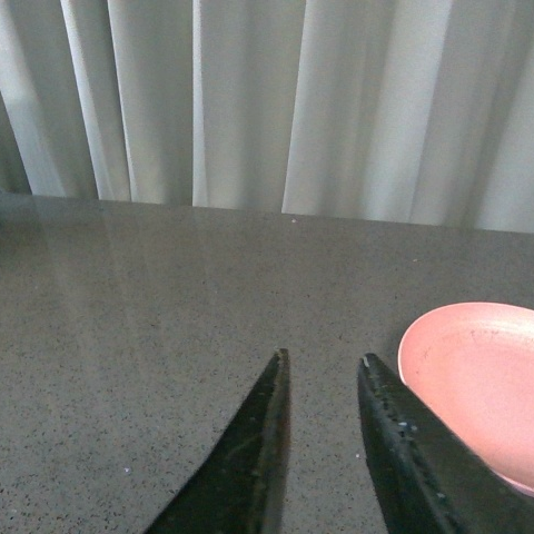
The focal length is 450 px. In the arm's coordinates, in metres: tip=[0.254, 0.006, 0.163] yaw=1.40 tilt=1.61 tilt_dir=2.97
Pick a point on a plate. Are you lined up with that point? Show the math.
Plate: at (526, 394)
Where the gripper would land if lowered vertically: below the picture
Error right in the picture ≈ 0.225 m
Error up in the picture ≈ 0.226 m
Picture right, in the arm's axes = (cos(yaw), sin(yaw)) = (cos(1.40), sin(1.40)) = (0.170, 0.985)
Picture up, in the arm's axes = (-sin(yaw), cos(yaw)) = (-0.985, 0.170)
Move = error right × picture right + error up × picture up = 0.225 × (0.170, 0.985) + 0.226 × (-0.985, 0.170) = (-0.184, 0.260) m
Goal = tip + move = (0.254, 0.006) + (-0.184, 0.260) = (0.070, 0.266) m
Length of the move = √((-0.184)² + 0.260²) = 0.319 m
Lined up (within 0.02 m)? 0.319 ≥ 0.02, so no
